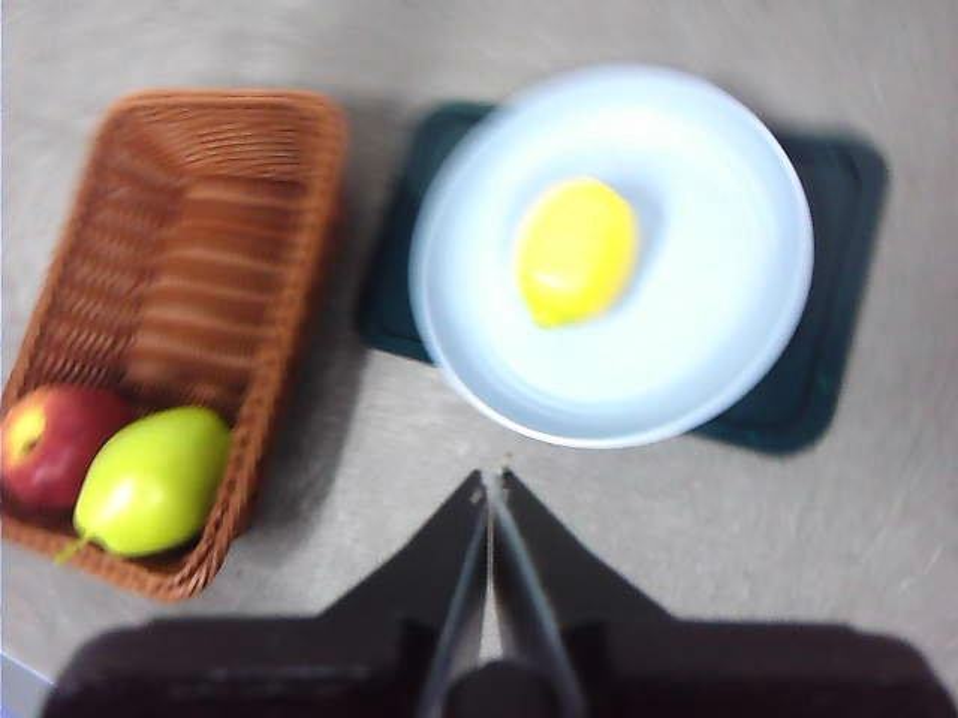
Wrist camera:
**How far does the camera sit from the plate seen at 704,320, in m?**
0.334 metres, roughly.

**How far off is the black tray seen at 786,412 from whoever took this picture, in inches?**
Roughly 12.4 inches.

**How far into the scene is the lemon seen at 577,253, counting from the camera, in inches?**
I'd say 12.3 inches.

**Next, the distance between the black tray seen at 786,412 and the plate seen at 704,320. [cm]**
Straight line: 5.7 centimetres.

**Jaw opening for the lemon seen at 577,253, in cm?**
5.8 centimetres wide.

